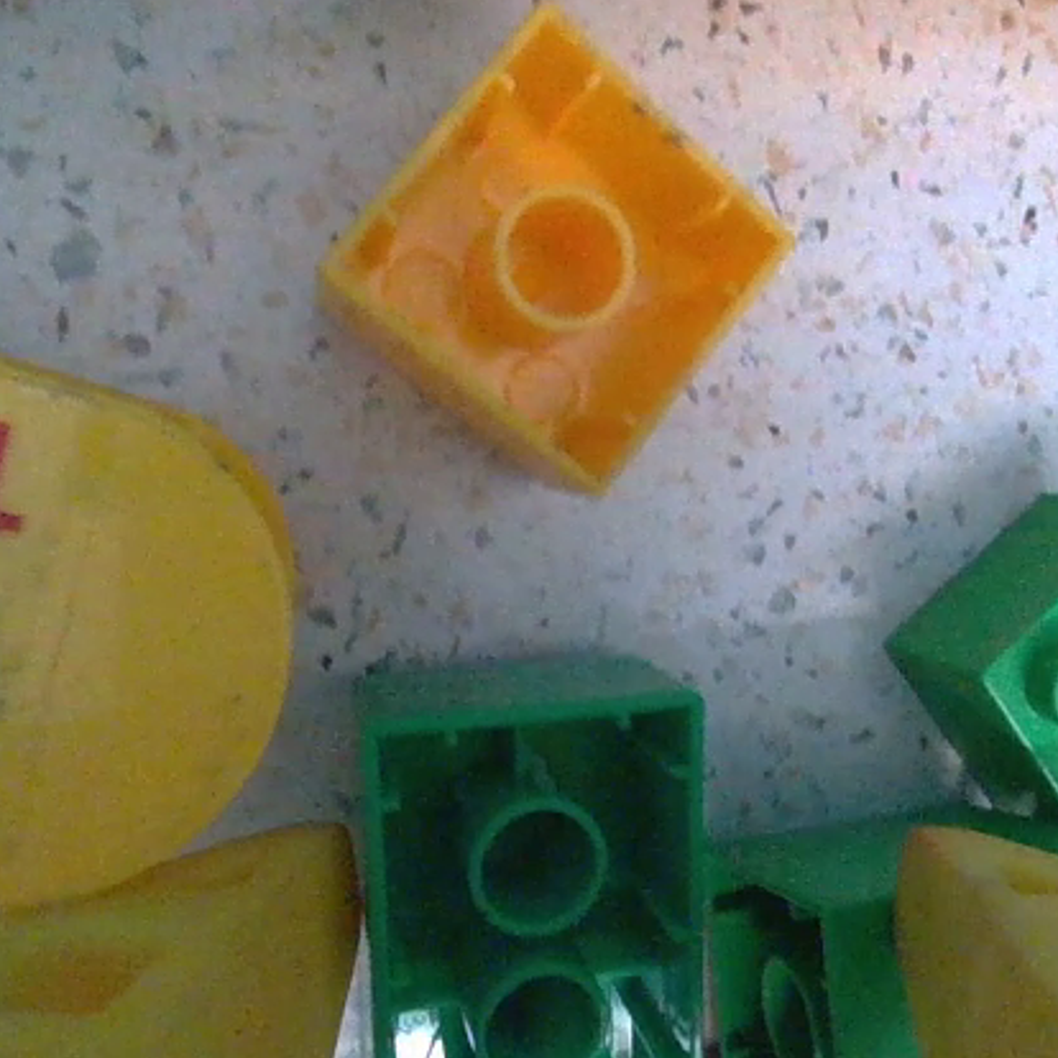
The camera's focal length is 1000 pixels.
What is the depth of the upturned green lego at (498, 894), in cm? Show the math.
Physical size: about 3.1 cm
Opposite edges: (367, 897), (707, 891)
Size in the image = sqrt((707 - 367)^2 + (897 - 891)^2) = 340 px
Distance = focal length * physical size / size in the image = 1000 * 3.1 / 340 = 9.1 cm
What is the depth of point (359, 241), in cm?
8.3
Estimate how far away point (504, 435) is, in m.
0.095
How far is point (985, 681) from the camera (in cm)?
11.0
